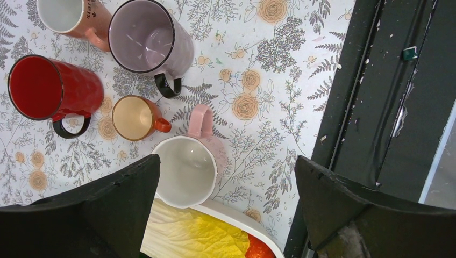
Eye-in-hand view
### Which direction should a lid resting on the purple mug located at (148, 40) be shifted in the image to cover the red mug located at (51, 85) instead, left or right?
left

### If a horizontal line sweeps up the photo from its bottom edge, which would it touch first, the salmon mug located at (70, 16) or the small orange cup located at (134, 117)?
the small orange cup

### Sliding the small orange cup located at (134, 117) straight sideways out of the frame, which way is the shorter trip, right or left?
left

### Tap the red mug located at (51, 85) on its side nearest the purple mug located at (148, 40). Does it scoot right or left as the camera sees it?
left

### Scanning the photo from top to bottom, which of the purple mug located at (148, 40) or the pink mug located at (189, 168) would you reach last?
the pink mug

